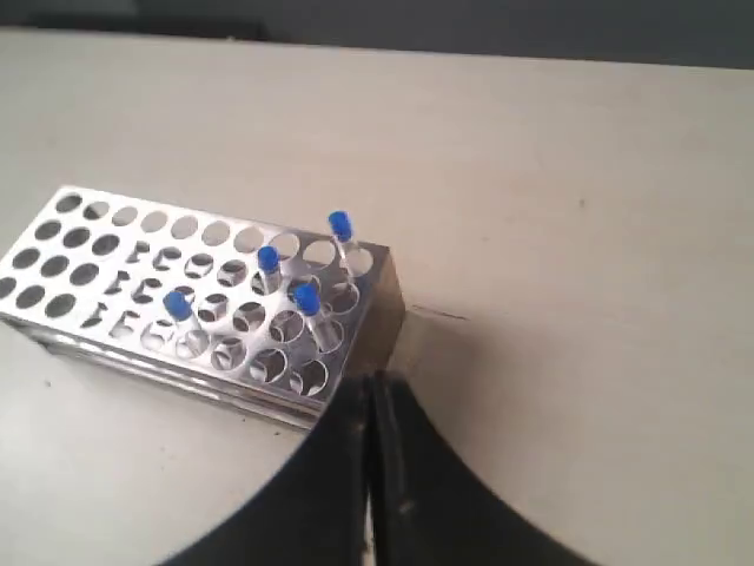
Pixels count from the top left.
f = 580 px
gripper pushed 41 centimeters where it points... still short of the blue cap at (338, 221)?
no

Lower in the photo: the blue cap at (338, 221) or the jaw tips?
the jaw tips

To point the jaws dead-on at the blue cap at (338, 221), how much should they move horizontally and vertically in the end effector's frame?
left: 1.9 centimeters, then down: 2.9 centimeters

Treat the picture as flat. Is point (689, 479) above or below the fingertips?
below

